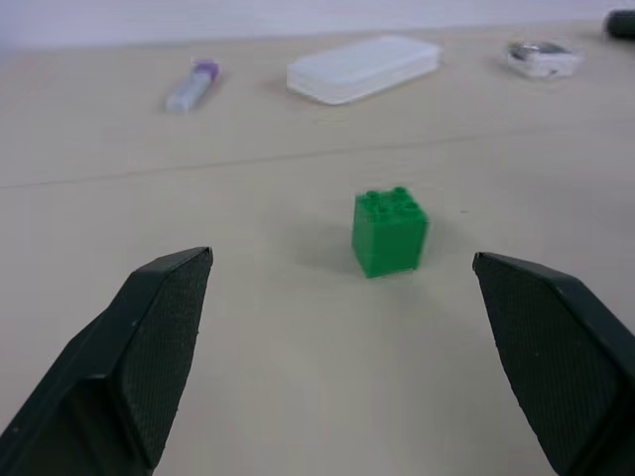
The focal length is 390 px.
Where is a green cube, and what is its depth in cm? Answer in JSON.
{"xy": [388, 231], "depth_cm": 19.9}
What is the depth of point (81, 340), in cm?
6.1
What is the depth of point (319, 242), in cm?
23.6
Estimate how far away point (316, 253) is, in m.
0.228
